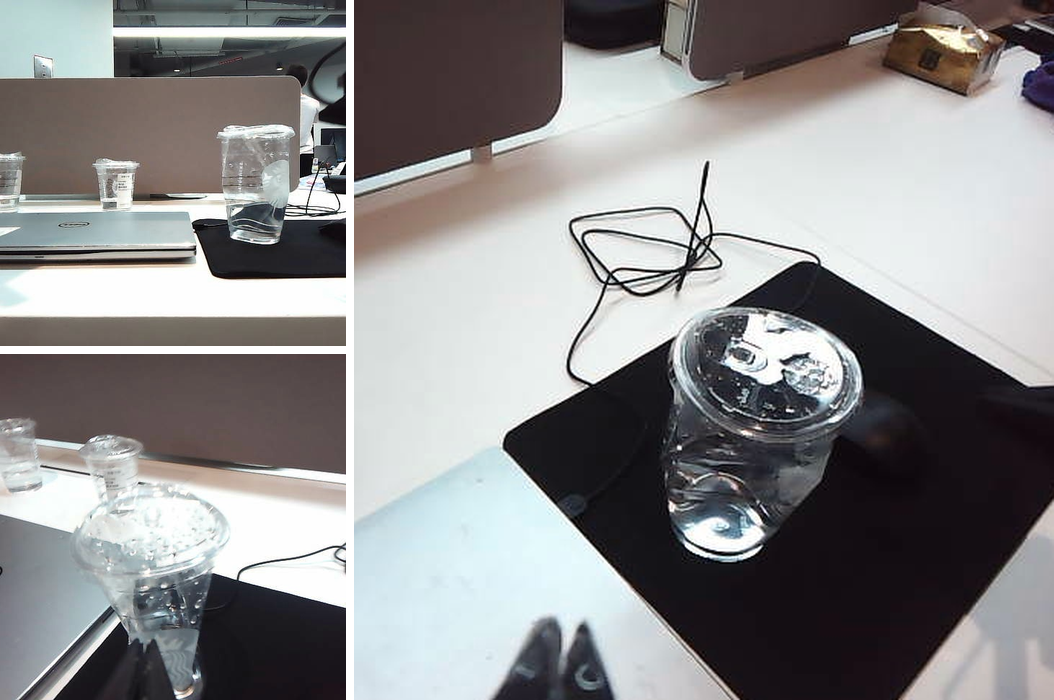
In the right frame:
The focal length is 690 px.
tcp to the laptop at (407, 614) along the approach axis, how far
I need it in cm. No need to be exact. The laptop at (407, 614): 20 centimeters.
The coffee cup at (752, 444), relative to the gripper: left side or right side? Right!
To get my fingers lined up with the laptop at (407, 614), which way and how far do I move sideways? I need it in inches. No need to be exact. Looks like 4 inches left.
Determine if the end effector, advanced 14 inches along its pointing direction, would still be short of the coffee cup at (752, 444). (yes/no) no
